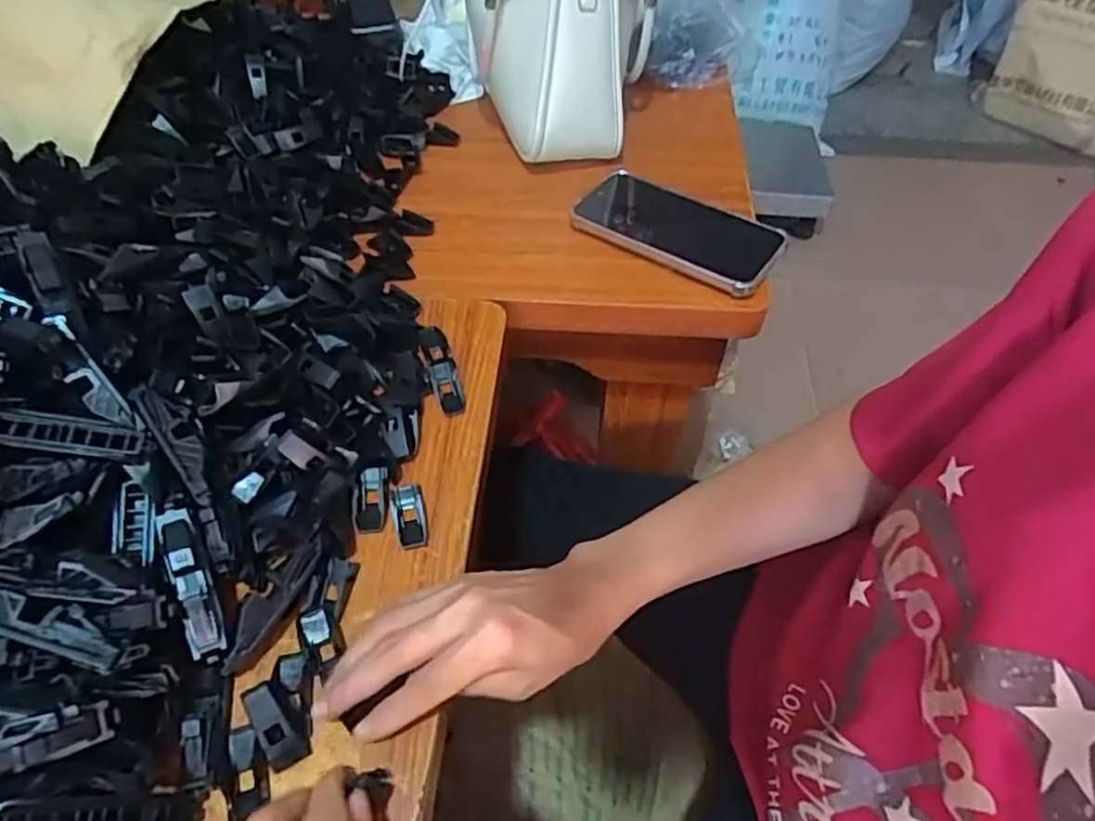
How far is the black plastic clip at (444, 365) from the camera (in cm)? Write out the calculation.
Edge pixels: (425, 326), (456, 414)
Physical span ≈ 6.5 cm
Apparent span = sqrt((456 - 425)^2 + (414 - 326)^2) = 93 px
Focal length ≈ 680 px
Distance from the camera = focal length * physical span / apparent span = 680 * 6.5 / 93 = 47.5 cm
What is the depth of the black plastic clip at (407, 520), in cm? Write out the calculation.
Edge pixels: (403, 486), (417, 548)
Physical span ≈ 3.8 cm
Apparent span = sqrt((417 - 403)^2 + (548 - 486)^2) = 64 px
Distance from the camera = focal length * physical span / apparent span = 680 * 3.8 / 64 = 40.4 cm
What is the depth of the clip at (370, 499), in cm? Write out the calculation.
Edge pixels: (373, 466), (370, 533)
Physical span ≈ 4.1 cm
Apparent span = sqrt((373 - 370)^2 + (533 - 466)^2) = 67 px
Distance from the camera = focal length * physical span / apparent span = 680 * 4.1 / 67 = 41.6 cm
